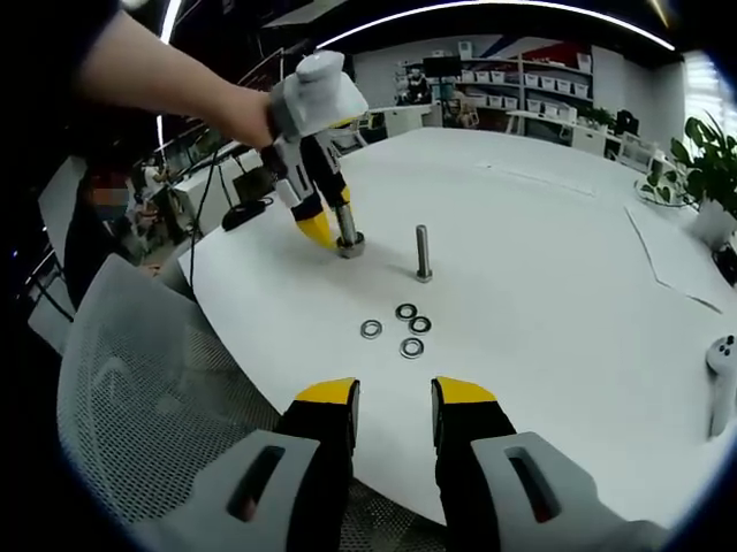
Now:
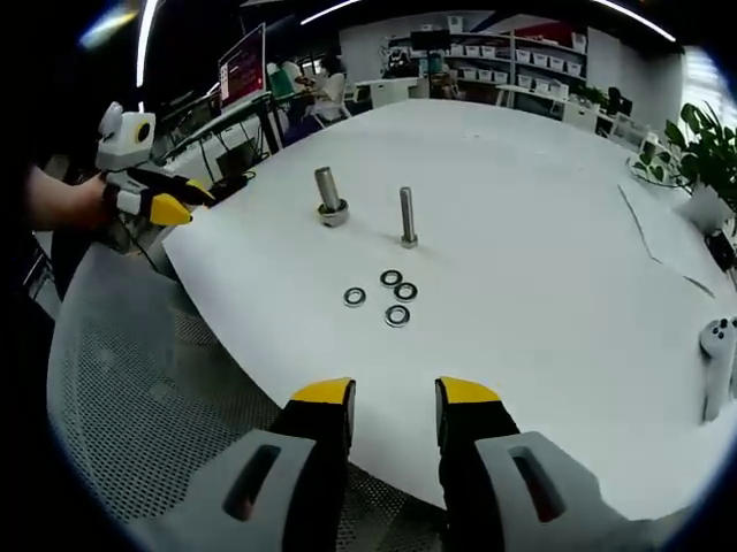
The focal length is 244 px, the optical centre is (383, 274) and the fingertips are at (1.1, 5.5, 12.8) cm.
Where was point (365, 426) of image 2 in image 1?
[370, 440]
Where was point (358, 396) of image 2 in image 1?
[363, 403]
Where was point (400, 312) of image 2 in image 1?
[415, 344]
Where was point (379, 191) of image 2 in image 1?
[395, 223]
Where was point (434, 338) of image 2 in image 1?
[447, 369]
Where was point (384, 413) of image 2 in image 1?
[388, 429]
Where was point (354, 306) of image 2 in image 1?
[370, 338]
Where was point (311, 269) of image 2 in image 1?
[329, 301]
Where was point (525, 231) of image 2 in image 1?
[535, 263]
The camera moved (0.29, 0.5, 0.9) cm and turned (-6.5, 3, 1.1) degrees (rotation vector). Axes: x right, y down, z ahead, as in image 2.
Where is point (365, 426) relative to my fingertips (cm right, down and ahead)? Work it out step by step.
Match in image 1: (370, 440)
Lens distortion: too large to triangulate
Estimated depth ≈ 13.4 cm
Right of the camera ≈ -1.2 cm
Down from the camera ≈ 9.8 cm
Offset = (right, down, depth) - fingertips = (-1.2, 9.8, 13.4) - (1.1, 5.5, 12.8) = (-2.3, 4.3, 0.6) cm
Would closing now pinch that exact spot? no
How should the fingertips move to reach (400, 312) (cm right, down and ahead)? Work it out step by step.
Match in image 1: (415, 344)
Lens distortion: small
With the camera's turn undone = (415, 344) rotated by (6.5, -3, -1.1) degrees = (402, 314)
Disparity in x = 402 - 400 = 2 px, too small to triangulate
Estimated depth ≈ 19.1 cm
Right of the camera = (x - centre x) × depth / focal length = (400 - 383) × 19.1 / 244 = 1.3 cm
Down from the camera = (y - centre y) × depth / focal length = (312 - 274) × 19.1 / 244 = 3.0 cm
Offset = (right, down, depth) - fingertips = (1.3, 3.0, 19.1) - (1.1, 5.5, 12.8) = (0.2, -2.5, 6.3) cm
Would closing now pinch that exact spot? no
